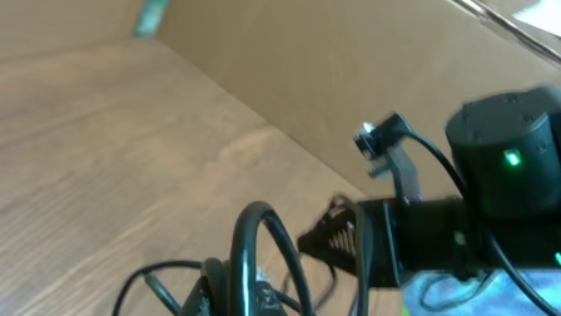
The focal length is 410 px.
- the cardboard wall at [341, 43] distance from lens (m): 0.87
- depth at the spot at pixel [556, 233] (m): 0.27
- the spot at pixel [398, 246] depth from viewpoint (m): 0.32
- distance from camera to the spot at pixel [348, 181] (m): 0.98
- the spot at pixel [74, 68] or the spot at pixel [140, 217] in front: spot at pixel [140, 217]
